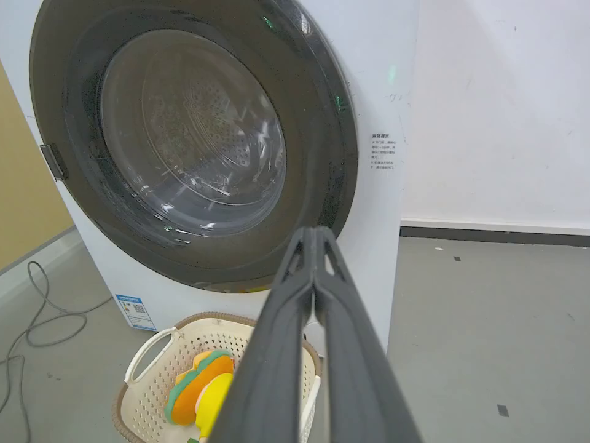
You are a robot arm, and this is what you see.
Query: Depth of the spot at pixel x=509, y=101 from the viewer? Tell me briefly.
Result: Estimated at 725 millimetres.
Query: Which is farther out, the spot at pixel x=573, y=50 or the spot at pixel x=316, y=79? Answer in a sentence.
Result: The spot at pixel x=573, y=50 is the farther one.
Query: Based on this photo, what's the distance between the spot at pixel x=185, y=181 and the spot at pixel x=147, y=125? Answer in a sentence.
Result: I get 107 millimetres.
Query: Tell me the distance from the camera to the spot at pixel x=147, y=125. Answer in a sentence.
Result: I'd say 495 millimetres.
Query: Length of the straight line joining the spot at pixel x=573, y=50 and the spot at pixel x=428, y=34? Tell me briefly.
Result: Roughly 336 millimetres.
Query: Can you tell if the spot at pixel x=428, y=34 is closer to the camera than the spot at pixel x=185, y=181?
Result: no
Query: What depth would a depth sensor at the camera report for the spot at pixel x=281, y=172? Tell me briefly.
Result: Roughly 468 millimetres from the viewpoint.
